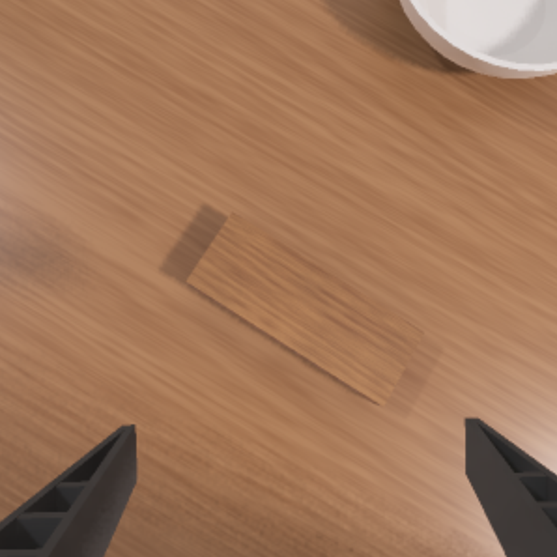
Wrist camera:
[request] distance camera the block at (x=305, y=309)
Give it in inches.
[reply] About 11.7 in from the camera.
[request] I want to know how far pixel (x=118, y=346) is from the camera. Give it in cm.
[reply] 30.9 cm, roughly.
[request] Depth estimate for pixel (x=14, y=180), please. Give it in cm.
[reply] 31.4 cm, roughly.
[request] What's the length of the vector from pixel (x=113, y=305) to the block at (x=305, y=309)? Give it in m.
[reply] I'd say 0.088 m.
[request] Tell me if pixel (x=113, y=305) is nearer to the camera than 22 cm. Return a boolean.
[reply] False
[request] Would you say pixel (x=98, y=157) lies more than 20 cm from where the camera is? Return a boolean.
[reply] True
